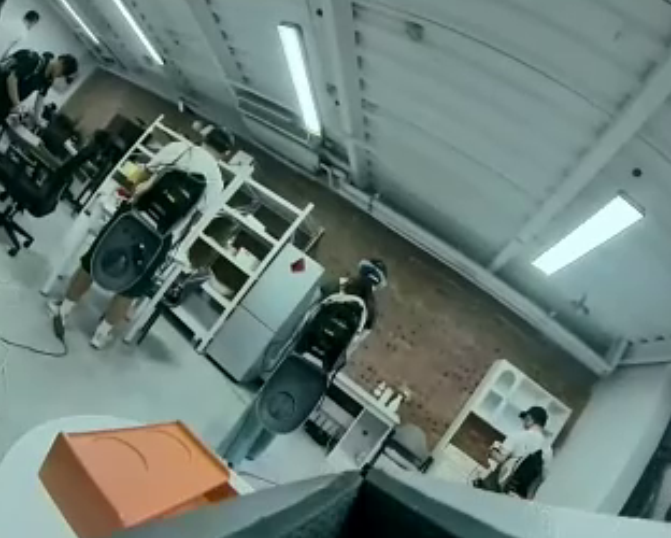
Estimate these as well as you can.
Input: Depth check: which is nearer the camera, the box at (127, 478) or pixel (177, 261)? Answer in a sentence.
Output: The box at (127, 478) is nearer the lens.
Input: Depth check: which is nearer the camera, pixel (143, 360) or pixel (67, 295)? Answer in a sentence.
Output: Pixel (67, 295) is nearer the lens.
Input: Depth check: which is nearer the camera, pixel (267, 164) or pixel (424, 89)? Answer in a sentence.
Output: Pixel (424, 89) is nearer the lens.
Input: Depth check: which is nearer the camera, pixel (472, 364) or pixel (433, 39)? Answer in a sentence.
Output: Pixel (433, 39) is nearer the lens.
